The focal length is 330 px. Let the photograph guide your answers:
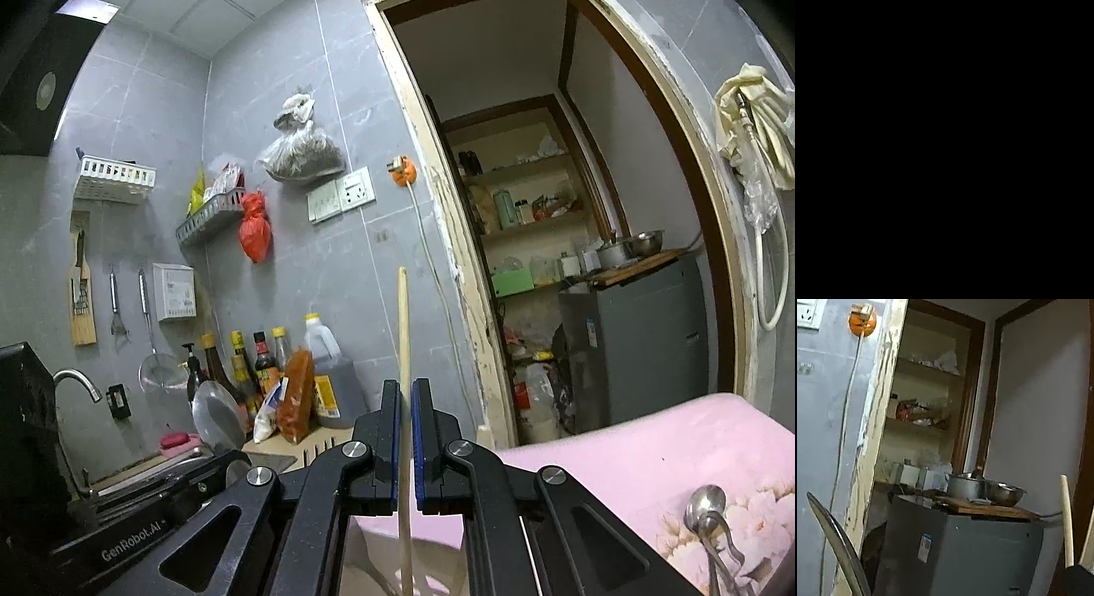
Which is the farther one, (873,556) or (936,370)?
(936,370)

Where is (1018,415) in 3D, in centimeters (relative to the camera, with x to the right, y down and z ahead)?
(38.5, -18.1, 171.8)

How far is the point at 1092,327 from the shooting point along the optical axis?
1072 mm

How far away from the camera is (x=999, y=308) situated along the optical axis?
6.584 feet

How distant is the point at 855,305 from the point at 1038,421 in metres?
1.146

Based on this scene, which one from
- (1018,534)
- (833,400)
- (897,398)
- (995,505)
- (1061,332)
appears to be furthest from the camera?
(897,398)

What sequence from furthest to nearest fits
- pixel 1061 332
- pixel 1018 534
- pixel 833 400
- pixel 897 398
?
pixel 897 398
pixel 1061 332
pixel 1018 534
pixel 833 400

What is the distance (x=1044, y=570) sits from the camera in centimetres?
124.9

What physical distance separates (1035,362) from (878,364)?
4.025ft

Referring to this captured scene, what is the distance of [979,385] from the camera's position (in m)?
2.091

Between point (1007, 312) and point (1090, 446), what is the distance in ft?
4.246

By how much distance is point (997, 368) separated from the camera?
2014 mm

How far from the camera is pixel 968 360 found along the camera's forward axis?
2102 mm

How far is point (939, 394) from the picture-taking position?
2.181 meters

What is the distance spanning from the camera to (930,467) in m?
2.019

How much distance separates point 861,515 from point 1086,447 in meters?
0.762

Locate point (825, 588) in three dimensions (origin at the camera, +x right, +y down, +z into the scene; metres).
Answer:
(-0.228, 0.267, 0.561)

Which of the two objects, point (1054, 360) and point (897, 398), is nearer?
point (1054, 360)

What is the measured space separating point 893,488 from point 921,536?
73.0 cm

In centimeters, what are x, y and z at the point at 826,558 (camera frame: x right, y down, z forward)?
(-22.2, 20.6, 56.6)

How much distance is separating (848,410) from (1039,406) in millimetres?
1163

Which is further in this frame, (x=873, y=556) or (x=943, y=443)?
(x=943, y=443)

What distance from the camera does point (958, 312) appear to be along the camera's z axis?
210.2 centimetres
